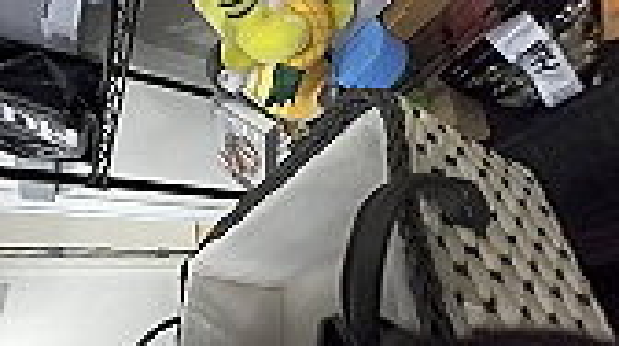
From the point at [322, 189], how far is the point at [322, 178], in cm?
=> 1.4
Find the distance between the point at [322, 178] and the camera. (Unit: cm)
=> 24.3
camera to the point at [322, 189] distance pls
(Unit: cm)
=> 25.4
